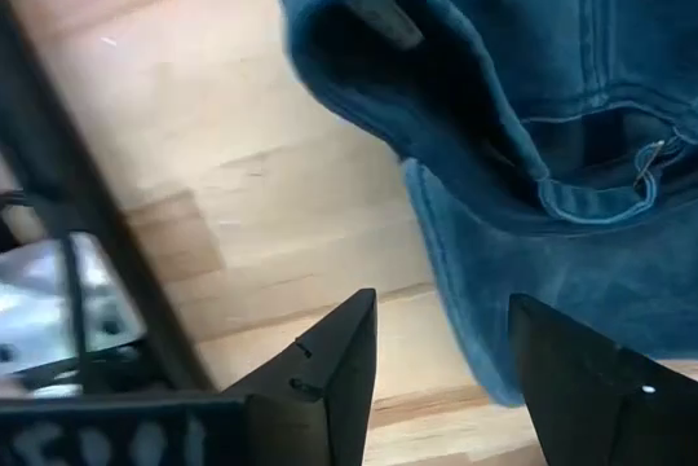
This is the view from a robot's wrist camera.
sideways and up-down end effector shift to the blue denim hat ... 0.059 meters right and 0.042 meters up
the blue denim hat ahead of fingertips along the gripper's axis ... 0.063 meters
